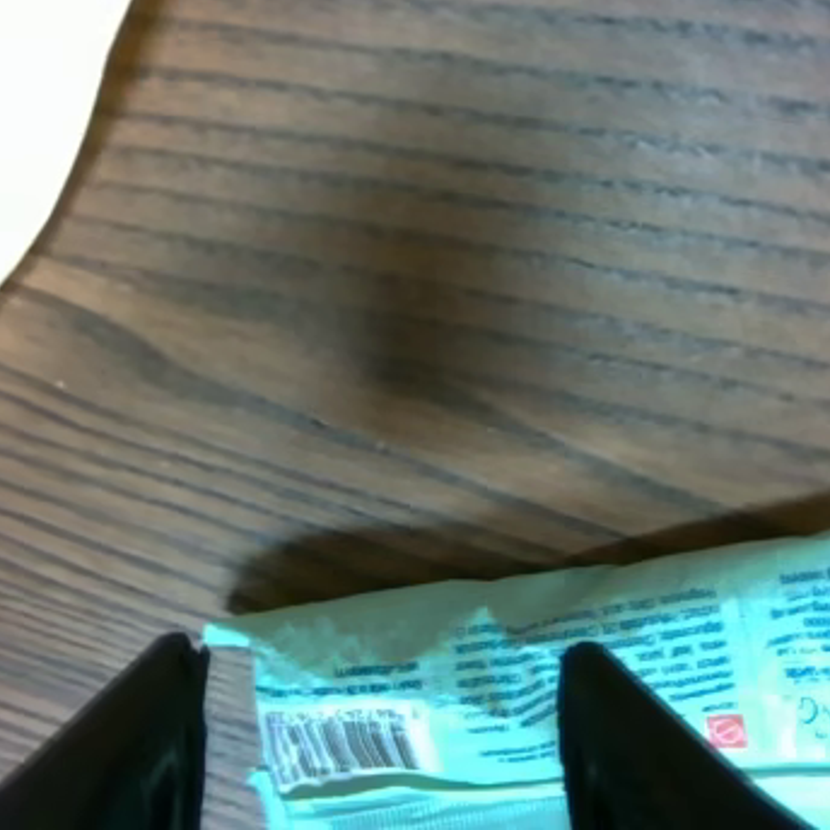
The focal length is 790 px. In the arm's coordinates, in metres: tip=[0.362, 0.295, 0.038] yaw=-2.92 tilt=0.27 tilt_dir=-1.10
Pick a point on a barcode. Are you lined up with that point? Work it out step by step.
Barcode: pixel (326, 744)
Spot straight below the gripper: (419, 552)
Gap right in the image ~ -0.014 m
Gap up in the image ~ -0.024 m
Image right, in the arm's axes = (cos(yaw), sin(yaw)) = (cos(-2.92), sin(-2.92)) = (-0.976, -0.220)
Image up, in the arm's axes = (-sin(yaw), cos(yaw)) = (0.220, -0.976)
Move = gap right * image right + gap up * image up = -0.014 * (-0.976, -0.220) + (-0.024) * (0.220, -0.976) = (0.008, 0.027) m
Target = tip + move = (0.362, 0.295) + (0.008, 0.027) = (0.370, 0.322) m
Distance to move = sqrt(0.008**2 + 0.027**2) = 0.028 m
Lined up (within 0.02 m)? 0.028 >= 0.02, so no
